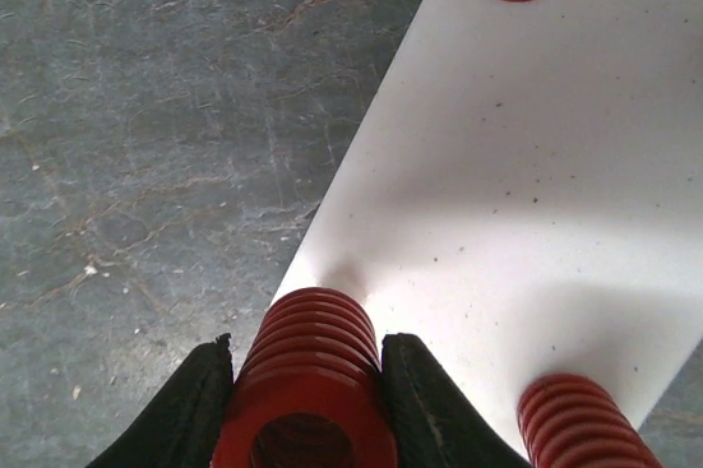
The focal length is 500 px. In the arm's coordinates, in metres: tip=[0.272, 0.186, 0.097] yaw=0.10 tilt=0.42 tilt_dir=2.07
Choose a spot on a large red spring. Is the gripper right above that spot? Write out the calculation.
Large red spring: pixel (308, 435)
Where the gripper would land: (295, 365)
Offset right in the image ≈ 0.003 m
Offset up in the image ≈ -0.011 m
Image right, in the arm's axes = (cos(yaw), sin(yaw)) = (cos(0.10), sin(0.10)) = (0.995, 0.100)
Image up, in the arm's axes = (-sin(yaw), cos(yaw)) = (-0.100, 0.995)
Move = offset right · image right + offset up · image up = 0.003 · (0.995, 0.100) + (-0.011) · (-0.100, 0.995) = (0.004, -0.011) m
Goal = tip + move = (0.272, 0.186) + (0.004, -0.011) = (0.276, 0.175) m
Length of the move = √(0.004² + (-0.011)²) = 0.012 m
Lined up (within 0.02 m)? 0.012 < 0.02, so yes
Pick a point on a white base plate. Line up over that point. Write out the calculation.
White base plate: pixel (508, 218)
Where the gripper would land: (295, 365)
Offset right in the image ≈ 0.055 m
Offset up in the image ≈ 0.019 m
Image right, in the arm's axes = (cos(yaw), sin(yaw)) = (cos(0.10), sin(0.10)) = (0.995, 0.100)
Image up, in the arm's axes = (-sin(yaw), cos(yaw)) = (-0.100, 0.995)
Move = offset right · image right + offset up · image up = 0.055 · (0.995, 0.100) + 0.019 · (-0.100, 0.995) = (0.053, 0.024) m
Goal = tip + move = (0.272, 0.186) + (0.053, 0.024) = (0.325, 0.210) m
Length of the move = √(0.053² + 0.024²) = 0.058 m
Lined up before the move (within 0.02 m)? 0.058 ≥ 0.02, so no
